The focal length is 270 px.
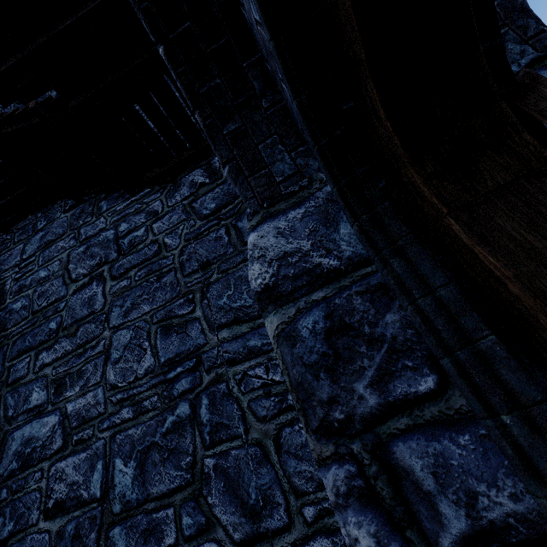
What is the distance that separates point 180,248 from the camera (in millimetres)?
4168

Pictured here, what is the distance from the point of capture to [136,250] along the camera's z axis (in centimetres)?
447

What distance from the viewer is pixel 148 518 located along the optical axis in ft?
9.06

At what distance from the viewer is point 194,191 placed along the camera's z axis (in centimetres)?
461

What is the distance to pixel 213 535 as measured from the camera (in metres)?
2.52

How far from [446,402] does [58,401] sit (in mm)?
4651

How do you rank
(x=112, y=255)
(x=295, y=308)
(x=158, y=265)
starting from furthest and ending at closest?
(x=112, y=255), (x=158, y=265), (x=295, y=308)

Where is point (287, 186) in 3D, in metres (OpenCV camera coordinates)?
(0.09, -0.58, 1.81)

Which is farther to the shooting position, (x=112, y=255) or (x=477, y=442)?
(x=112, y=255)

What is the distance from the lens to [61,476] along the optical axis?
10.7ft

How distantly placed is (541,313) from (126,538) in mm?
3938

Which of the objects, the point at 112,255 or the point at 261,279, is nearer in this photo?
the point at 261,279

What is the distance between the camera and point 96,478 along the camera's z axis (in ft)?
10.2

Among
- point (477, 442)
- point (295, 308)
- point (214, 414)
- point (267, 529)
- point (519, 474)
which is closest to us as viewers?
point (519, 474)

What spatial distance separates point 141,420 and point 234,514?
4.81 ft

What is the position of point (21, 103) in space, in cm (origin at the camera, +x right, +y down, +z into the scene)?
(-851, -573, 924)

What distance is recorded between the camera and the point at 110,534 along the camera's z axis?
111 inches

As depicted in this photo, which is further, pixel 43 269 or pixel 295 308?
pixel 43 269

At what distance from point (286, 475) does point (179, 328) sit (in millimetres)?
2055

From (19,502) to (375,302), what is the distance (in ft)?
15.9

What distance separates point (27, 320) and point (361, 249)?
571cm

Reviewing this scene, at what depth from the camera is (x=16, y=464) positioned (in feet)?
11.6

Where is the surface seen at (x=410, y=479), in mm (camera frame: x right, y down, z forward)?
(514, 770, 1024)
